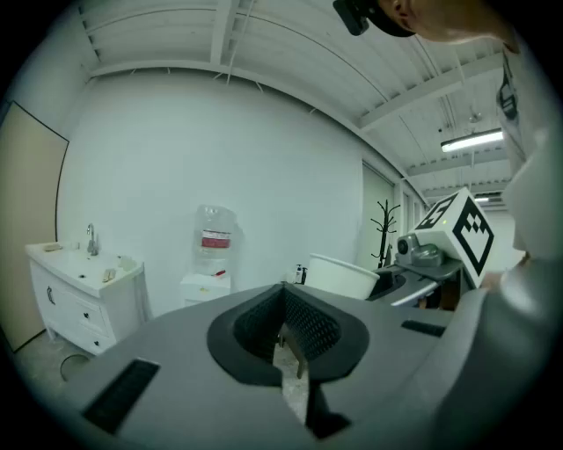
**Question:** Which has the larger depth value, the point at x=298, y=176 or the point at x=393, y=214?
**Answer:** The point at x=393, y=214.

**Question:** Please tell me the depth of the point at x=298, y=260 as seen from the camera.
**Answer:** 1.23 m.

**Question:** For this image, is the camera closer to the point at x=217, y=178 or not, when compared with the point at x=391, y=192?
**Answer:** Yes.

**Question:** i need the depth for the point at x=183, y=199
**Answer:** 0.86 m.

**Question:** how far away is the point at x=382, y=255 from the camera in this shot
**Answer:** 1.36 m.

